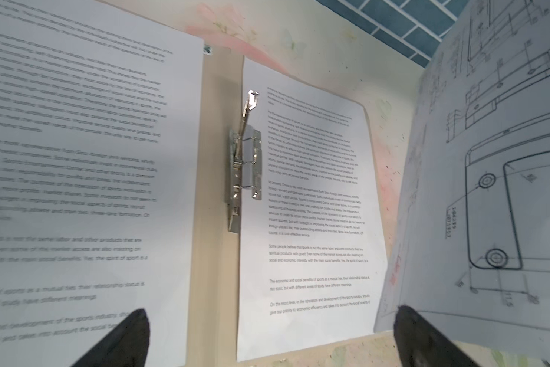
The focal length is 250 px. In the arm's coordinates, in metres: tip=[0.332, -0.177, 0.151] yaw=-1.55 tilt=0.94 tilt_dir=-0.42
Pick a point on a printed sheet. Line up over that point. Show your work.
Printed sheet: pixel (58, 124)
Going straight down, the gripper lands at: (184, 292)
Offset right in the image ≈ -0.111 m
Offset up in the image ≈ 0.118 m
Image right, in the arm's axes = (cos(yaw), sin(yaw)) = (cos(-1.55), sin(-1.55)) = (0.021, -1.000)
Image up, in the arm's axes = (-sin(yaw), cos(yaw)) = (1.000, 0.021)
Move = offset right · image right + offset up · image up = -0.111 · (0.021, -1.000) + 0.118 · (1.000, 0.021) = (0.116, 0.113) m
Target = tip + move = (0.332, -0.177) + (0.116, 0.113) = (0.448, -0.064) m
Length of the move = √(0.116² + 0.113²) = 0.162 m
Lined up to begin with (within 0.02 m)? 0.162 ≥ 0.02, so no
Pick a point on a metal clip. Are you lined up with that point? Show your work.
Metal clip: pixel (245, 165)
Going straight down, the gripper lands at: (184, 292)
Offset right in the image ≈ 0.046 m
Offset up in the image ≈ 0.110 m
Image right, in the arm's axes = (cos(yaw), sin(yaw)) = (cos(-1.55), sin(-1.55)) = (0.021, -1.000)
Image up, in the arm's axes = (-sin(yaw), cos(yaw)) = (1.000, 0.021)
Move = offset right · image right + offset up · image up = 0.046 · (0.021, -1.000) + 0.110 · (1.000, 0.021) = (0.111, -0.044) m
Target = tip + move = (0.332, -0.177) + (0.111, -0.044) = (0.443, -0.221) m
Length of the move = √(0.111² + (-0.044)²) = 0.119 m
Lined up (within 0.02 m)? 0.119 ≥ 0.02, so no
